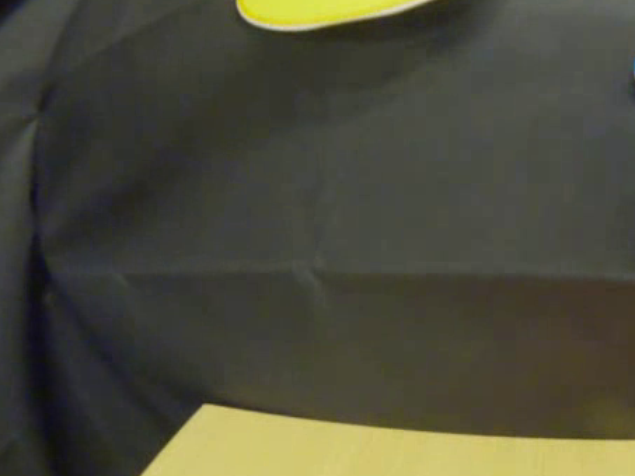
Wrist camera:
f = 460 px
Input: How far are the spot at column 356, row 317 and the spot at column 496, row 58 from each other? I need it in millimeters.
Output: about 311 millimeters
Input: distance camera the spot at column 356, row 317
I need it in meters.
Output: about 0.444 meters
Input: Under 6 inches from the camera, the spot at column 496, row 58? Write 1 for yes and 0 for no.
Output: 0
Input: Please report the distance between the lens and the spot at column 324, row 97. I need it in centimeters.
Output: about 44.8 centimeters
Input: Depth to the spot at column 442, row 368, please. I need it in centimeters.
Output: about 40.6 centimeters
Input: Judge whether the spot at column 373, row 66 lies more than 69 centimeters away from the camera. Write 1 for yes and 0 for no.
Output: 0
